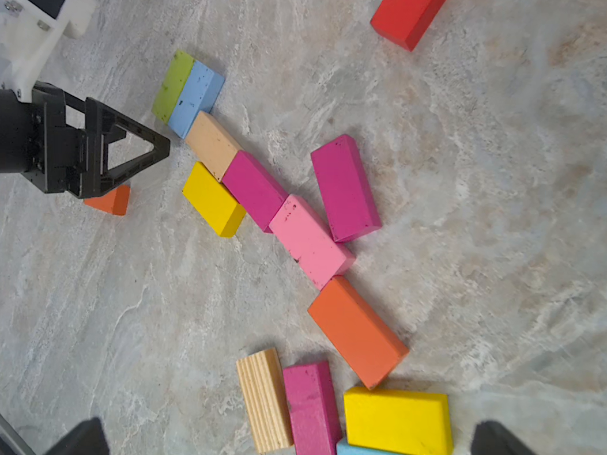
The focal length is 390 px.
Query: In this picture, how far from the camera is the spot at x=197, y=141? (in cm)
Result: 33.0
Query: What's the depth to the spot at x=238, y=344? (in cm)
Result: 30.7
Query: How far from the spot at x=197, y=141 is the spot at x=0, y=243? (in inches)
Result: 17.1
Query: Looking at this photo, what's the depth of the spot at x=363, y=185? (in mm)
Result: 247
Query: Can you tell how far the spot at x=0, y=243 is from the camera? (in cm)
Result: 56.2
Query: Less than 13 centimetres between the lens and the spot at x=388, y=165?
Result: nope
